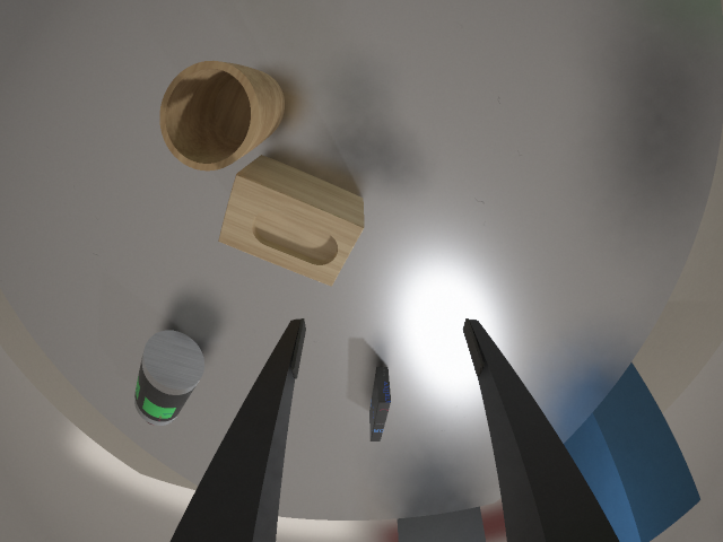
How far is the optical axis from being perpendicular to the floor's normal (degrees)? around 56 degrees
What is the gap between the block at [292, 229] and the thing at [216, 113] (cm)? around 0.6 centimetres
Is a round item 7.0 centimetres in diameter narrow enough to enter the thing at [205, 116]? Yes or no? no
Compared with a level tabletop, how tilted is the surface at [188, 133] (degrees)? around 89 degrees
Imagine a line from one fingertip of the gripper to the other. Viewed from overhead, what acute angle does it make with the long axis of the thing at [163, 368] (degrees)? around 51 degrees
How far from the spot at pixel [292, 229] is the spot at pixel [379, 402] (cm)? around 16.8 centimetres
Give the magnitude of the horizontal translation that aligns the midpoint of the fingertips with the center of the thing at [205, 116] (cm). around 11.0 centimetres
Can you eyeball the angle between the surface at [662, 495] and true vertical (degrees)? around 0 degrees
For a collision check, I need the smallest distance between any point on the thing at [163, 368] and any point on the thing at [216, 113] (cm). around 18.7 centimetres
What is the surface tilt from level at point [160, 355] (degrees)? around 90 degrees
